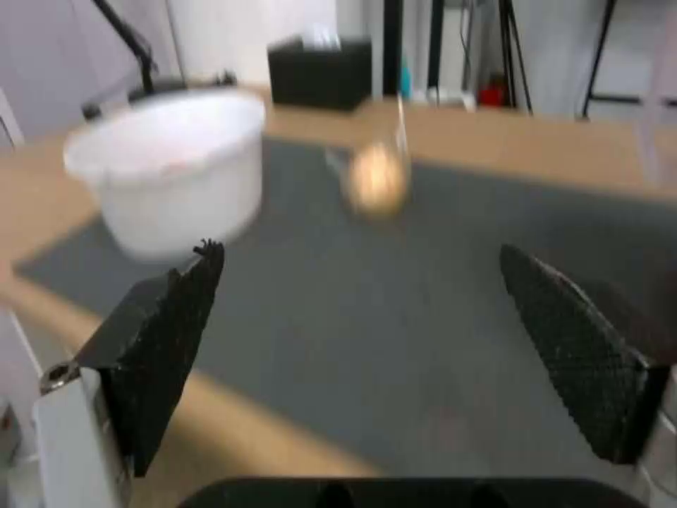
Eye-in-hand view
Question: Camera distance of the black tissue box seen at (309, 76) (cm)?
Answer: Roughly 72.3 centimeters

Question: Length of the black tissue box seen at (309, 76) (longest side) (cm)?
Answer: Roughly 22.3 centimeters

